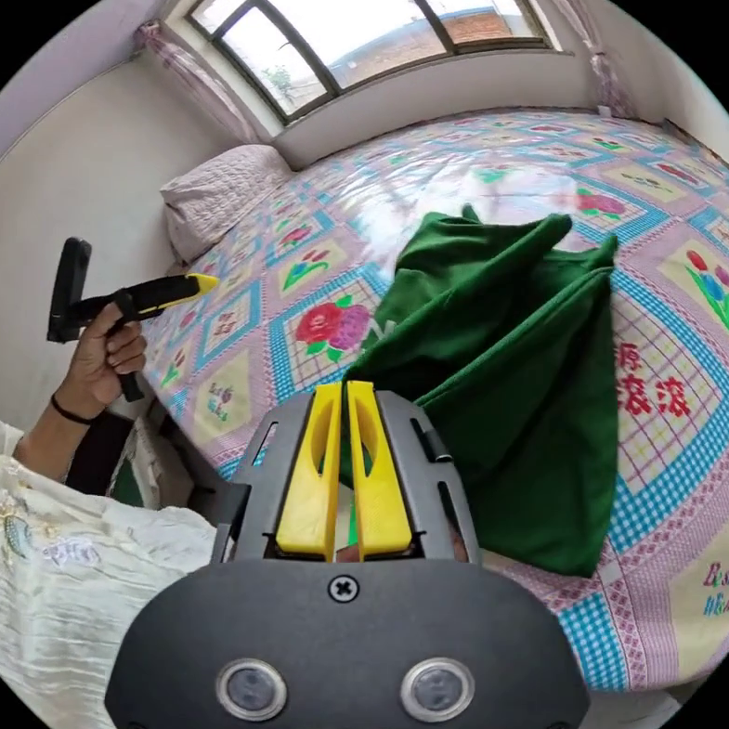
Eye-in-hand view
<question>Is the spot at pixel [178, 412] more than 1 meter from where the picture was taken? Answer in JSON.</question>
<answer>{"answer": false}</answer>
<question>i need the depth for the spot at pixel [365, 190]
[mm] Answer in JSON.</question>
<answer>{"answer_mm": 737}</answer>
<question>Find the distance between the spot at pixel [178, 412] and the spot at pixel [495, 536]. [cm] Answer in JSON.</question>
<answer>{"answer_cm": 64.2}</answer>
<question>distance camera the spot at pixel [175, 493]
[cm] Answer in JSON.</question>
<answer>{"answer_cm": 109.7}</answer>
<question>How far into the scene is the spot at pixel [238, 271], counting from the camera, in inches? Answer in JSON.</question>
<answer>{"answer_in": 33.4}</answer>
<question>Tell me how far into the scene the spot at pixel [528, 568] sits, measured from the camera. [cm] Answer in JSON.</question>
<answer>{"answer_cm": 13.9}</answer>
